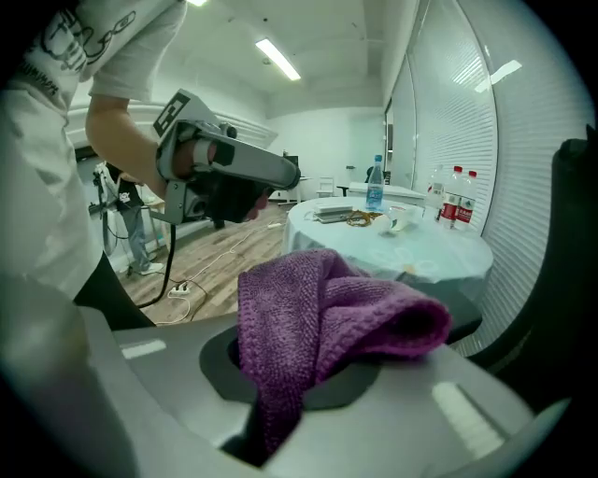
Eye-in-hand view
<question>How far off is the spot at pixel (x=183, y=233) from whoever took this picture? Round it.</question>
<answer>~81 in.</answer>
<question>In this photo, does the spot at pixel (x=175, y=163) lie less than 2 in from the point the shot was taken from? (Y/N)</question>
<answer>N.</answer>
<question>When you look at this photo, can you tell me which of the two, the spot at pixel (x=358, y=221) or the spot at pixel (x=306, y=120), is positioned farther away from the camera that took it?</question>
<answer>The spot at pixel (x=306, y=120).</answer>
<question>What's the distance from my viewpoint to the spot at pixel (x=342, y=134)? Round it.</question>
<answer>~113 in.</answer>
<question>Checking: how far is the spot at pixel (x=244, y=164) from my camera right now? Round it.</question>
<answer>~4 in.</answer>
